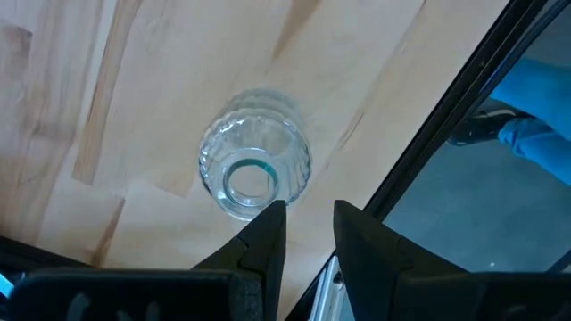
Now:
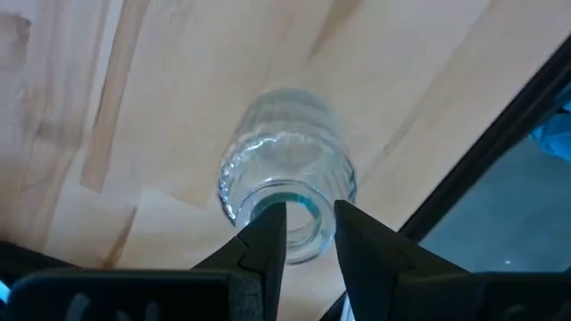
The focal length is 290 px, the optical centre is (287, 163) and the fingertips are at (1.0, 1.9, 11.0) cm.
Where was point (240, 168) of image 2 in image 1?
[215, 146]
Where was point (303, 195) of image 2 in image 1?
[266, 162]
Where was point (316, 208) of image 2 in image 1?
[275, 173]
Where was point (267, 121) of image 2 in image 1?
[235, 109]
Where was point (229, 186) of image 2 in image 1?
[207, 164]
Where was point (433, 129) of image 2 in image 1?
[379, 122]
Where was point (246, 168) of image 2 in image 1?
[220, 146]
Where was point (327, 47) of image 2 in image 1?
[287, 53]
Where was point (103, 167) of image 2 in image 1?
[93, 161]
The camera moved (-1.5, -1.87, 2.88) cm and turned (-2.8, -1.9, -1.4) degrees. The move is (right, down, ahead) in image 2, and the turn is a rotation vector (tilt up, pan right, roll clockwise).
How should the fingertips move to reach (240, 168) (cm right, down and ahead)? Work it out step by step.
Match in image 1: (215, 146)
Lens distortion: small
With the camera's turn undone = (215, 146) rotated by (2.8, 1.9, 1.4) degrees = (225, 130)
Parallax in y = 130 - 168 = -38 px
Pixels from centre = 130 - 163 = -33 px
Depth = (focal length * move down - pixels from centre * move ahead) / parallax = (290 * (-1.87) - (-33) * 2.88) / (-38) = (-542.3 - (-95.04)) / (-38) = -447.26 / (-38) = 11.8 cm
Right of the camera = (x - centre x) * depth / focal length = (240 - 287) * 11.8 / 290 = -1.9 cm
Down from the camera = (y - centre y) * depth / focal length = (168 - 163) * 11.8 / 290 = 0.2 cm
Offset = (right, down, depth) - fingertips = (-1.9, 0.2, 11.8) - (1.0, 1.9, 11.0) = (-2.9, -1.7, 0.8) cm
Would closing now pinch that exact spot? maybe
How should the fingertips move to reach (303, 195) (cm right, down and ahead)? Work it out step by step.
Match in image 1: (266, 162)
Lens distortion: small
With the camera's turn undone = (266, 162) rotated by (2.8, 1.9, 1.4) degrees = (276, 147)
Parallax in y = 147 - 195 = -48 px
Pixels from centre = 147 - 163 = -16 px
Depth = (focal length * move down - pixels from centre * move ahead) / parallax = (290 * (-1.87) - (-16) * 2.88) / (-48) = (-542.3 - (-46.08)) / (-48) = -496.22 / (-48) = 10.3 cm
Right of the camera = (x - centre x) * depth / focal length = (303 - 287) * 10.3 / 290 = 0.6 cm
Down from the camera = (y - centre y) * depth / focal length = (195 - 163) * 10.3 / 290 = 1.1 cm
Offset = (right, down, depth) - fingertips = (0.6, 1.1, 10.3) - (1.0, 1.9, 11.0) = (-0.4, -0.8, -0.7) cm
Would closing now pinch that exact spot? yes
